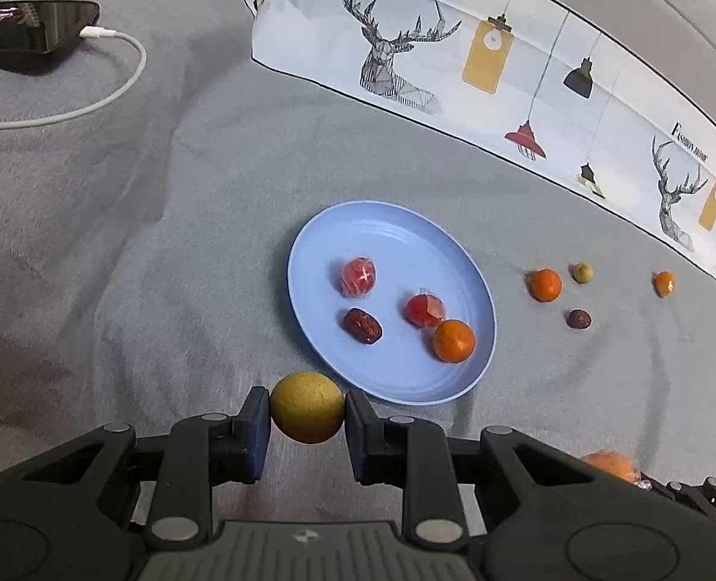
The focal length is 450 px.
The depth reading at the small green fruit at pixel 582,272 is 51.0 centimeters.
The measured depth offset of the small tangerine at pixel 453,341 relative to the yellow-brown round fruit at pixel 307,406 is 24.0 centimeters.
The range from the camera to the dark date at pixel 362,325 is 35.2 centimeters.
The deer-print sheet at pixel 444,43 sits 59.0 centimeters from the camera.
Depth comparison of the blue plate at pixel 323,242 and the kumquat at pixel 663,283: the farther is the kumquat.
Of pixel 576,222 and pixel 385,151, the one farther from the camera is pixel 576,222.
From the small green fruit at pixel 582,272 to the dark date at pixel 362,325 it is 32.3 centimeters.
